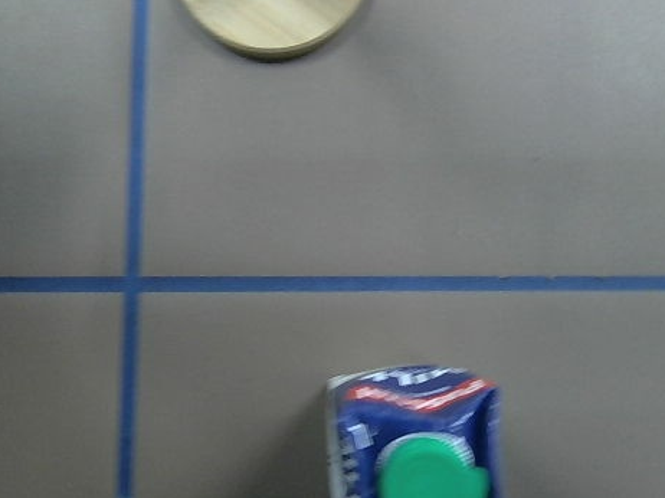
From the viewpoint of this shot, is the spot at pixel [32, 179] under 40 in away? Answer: yes
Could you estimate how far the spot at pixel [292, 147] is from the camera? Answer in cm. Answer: 43.8 cm
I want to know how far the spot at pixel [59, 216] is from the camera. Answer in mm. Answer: 433 mm
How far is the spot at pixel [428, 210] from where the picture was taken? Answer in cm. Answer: 43.2 cm
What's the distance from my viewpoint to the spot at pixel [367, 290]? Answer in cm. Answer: 42.6 cm
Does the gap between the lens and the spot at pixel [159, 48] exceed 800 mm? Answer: no
